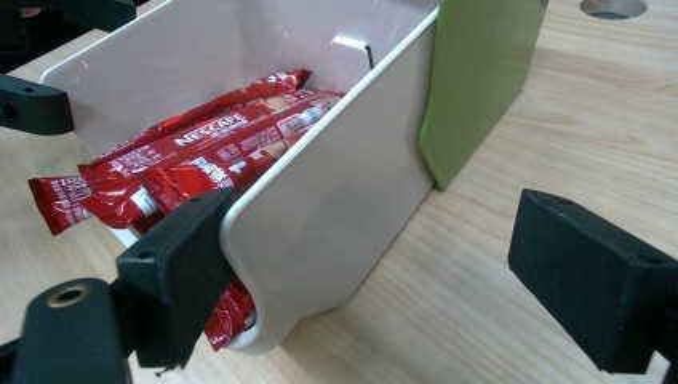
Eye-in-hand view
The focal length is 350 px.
Input: Which is nearest the camera out of the surface at (x=517, y=239) and the surface at (x=498, y=216)?
Output: the surface at (x=517, y=239)
Input: Compute the depth difference, the surface at (x=589, y=23) minus the surface at (x=573, y=197). (Unit: cm)
Output: 10.4 centimeters
Input: Kindly provide the distance between the surface at (x=498, y=216) and the surface at (x=517, y=239). (Unit: cm)
Output: 11.1 centimeters
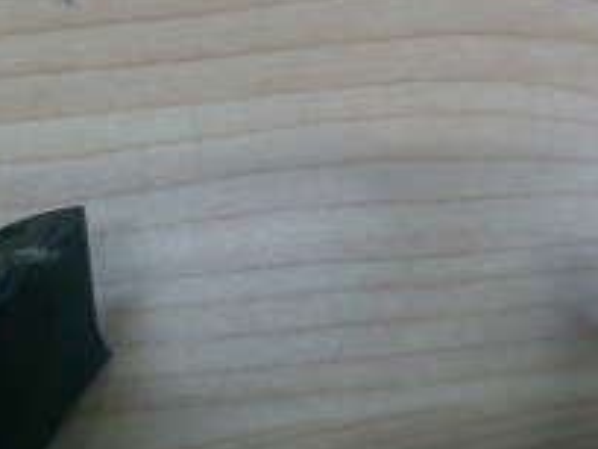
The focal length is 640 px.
Input: Kindly provide the distance between the surface at (x=74, y=262) and the surface at (x=578, y=415). (Unit: cm)
Output: 7.9 centimeters
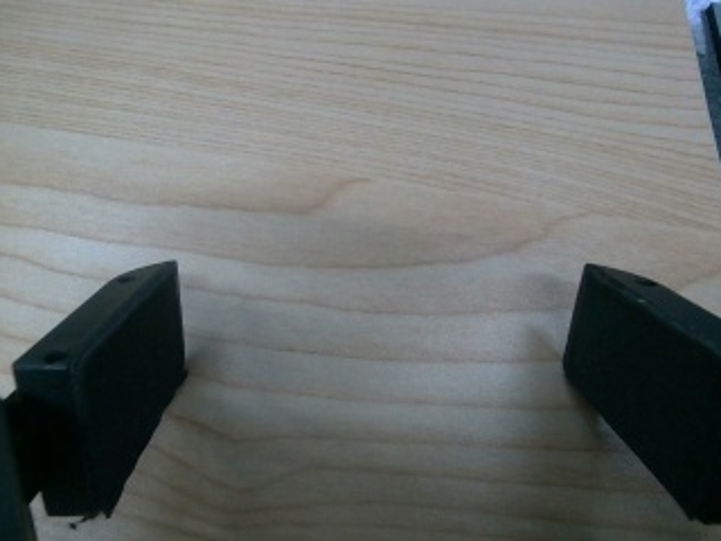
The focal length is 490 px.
Input: Kindly provide the distance between the surface at (x=147, y=77) and the surface at (x=136, y=55). (Unit: cm)
Output: 1.1 centimeters
